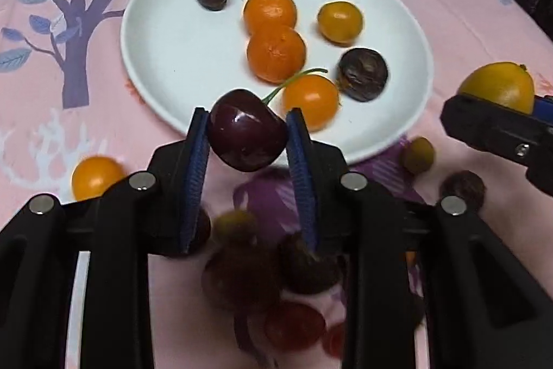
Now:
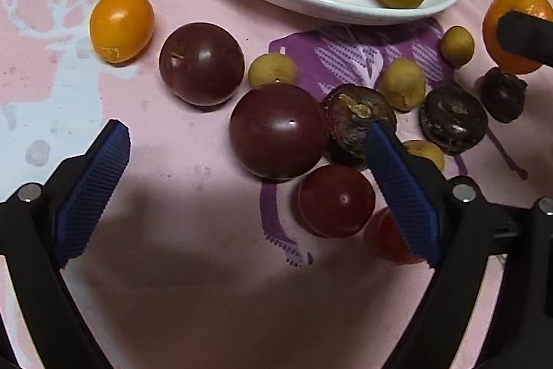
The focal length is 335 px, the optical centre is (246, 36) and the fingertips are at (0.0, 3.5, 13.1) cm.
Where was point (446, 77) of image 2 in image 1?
[405, 187]
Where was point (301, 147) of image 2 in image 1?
[264, 291]
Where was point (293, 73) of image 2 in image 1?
[256, 227]
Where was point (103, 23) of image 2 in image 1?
[84, 187]
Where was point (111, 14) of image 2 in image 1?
[90, 180]
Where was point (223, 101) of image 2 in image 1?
[194, 251]
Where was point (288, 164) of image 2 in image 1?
[254, 300]
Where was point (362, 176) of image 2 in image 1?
[314, 310]
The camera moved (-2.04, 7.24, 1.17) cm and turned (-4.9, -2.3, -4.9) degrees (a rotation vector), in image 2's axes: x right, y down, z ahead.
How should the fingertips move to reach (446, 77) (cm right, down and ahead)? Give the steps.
Same point in image 1: (405, 187)
Lens distortion: too large to triangulate
Estimated depth: about 19.1 cm
Right of the camera: about 13.1 cm
Down from the camera: about 2.7 cm
Offset = (right, down, depth) - fingertips = (13.1, 2.7, 19.1) - (0.0, 3.5, 13.1) = (13.1, -0.8, 6.0) cm
If I closed now, would that point be between the fingertips? no
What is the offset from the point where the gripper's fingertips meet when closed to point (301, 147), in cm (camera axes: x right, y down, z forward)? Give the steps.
Same point in image 1: (264, 291)
Lens distortion: too large to triangulate
Estimated depth: about 12.1 cm
Right of the camera: about 2.1 cm
Down from the camera: about 4.2 cm
Offset = (right, down, depth) - fingertips = (2.1, 4.2, 12.1) - (0.0, 3.5, 13.1) = (2.1, 0.7, -1.0) cm
If I closed now, would that point be between the fingertips? maybe
